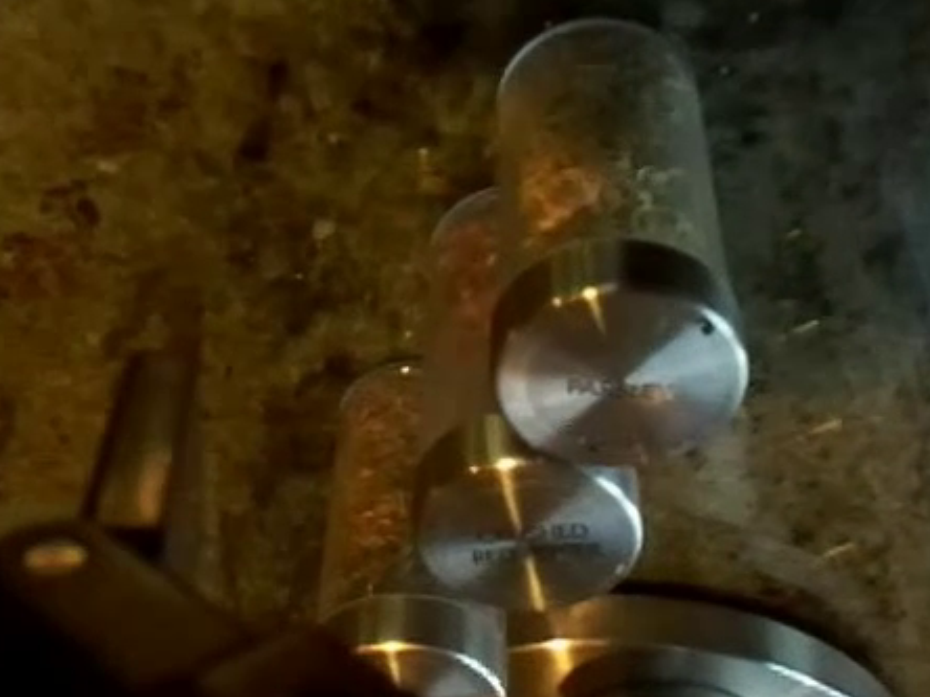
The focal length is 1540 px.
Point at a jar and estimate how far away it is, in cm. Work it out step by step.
Pixel: (616, 340)
Edge pixels: (504, 261), (716, 221)
Span in the image = √((716 - 504)² + (261 - 221)²) = 216 px
Real span ≈ 3.9 cm
Distance from the camera = focal length · real span / span in the image = 1540 · 3.9 / 216 = 27.8 cm
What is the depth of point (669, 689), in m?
0.428
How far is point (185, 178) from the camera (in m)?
0.365
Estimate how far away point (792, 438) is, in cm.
40.1
